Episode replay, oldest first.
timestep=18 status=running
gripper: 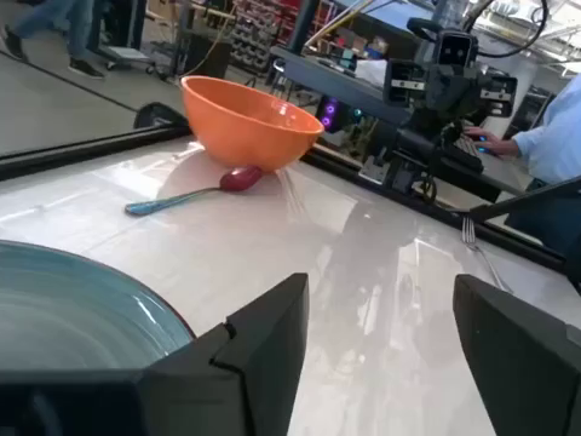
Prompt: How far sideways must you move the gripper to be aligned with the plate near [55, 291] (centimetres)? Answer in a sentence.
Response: The left-right offset of the plate near [55, 291] with respect to the end effector is 19.3 centimeters left.

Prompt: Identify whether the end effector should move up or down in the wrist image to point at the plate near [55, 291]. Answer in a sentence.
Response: Seen from the hand camera, aiming at the plate near [55, 291] calls for a shift down.

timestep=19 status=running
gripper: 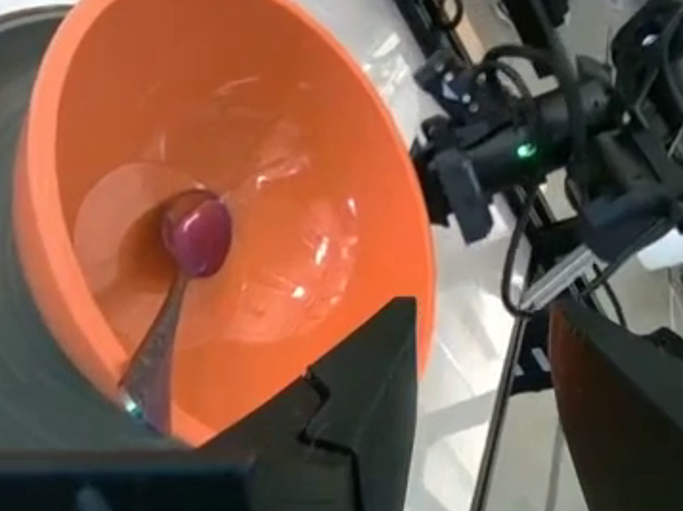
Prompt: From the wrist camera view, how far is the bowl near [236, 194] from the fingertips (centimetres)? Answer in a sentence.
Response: Measured at the fingertips, my distance to the bowl near [236, 194] is 25.8 centimeters.

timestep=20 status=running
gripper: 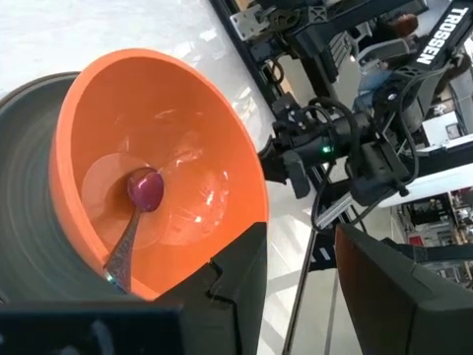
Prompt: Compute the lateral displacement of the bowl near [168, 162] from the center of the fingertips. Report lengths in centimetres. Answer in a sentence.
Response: Relative to the jaws, the side-to-side position of the bowl near [168, 162] is 12.3 centimeters left.

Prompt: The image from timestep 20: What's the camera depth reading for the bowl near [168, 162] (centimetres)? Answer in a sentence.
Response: The camera is separated from the bowl near [168, 162] by 34.0 centimeters.

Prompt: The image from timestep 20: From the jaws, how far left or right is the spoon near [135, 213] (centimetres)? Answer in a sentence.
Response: The lateral move that lines the hand up with the spoon near [135, 213] is 13.1 centimeters left.

